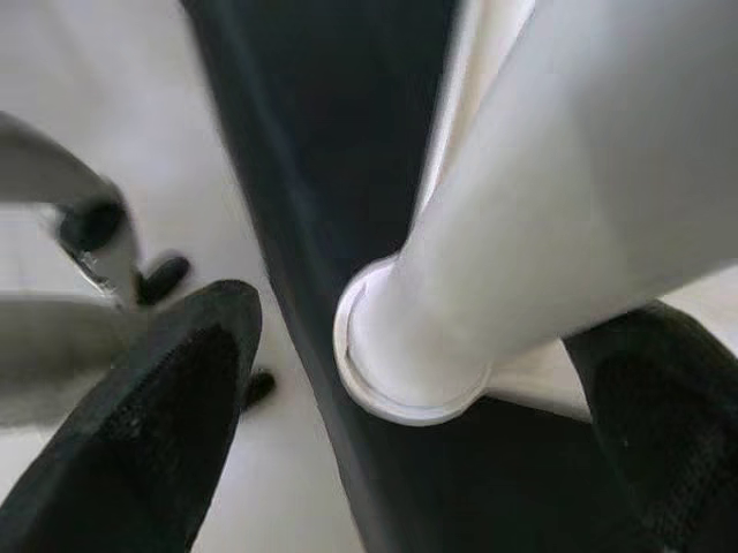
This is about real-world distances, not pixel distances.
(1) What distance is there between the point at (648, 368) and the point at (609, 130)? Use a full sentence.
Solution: The point at (648, 368) and the point at (609, 130) sit about 3.7 cm from each other.
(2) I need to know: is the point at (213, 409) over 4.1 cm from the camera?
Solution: Yep.
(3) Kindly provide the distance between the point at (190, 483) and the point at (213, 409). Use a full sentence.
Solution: The point at (190, 483) and the point at (213, 409) are 1.1 cm apart.
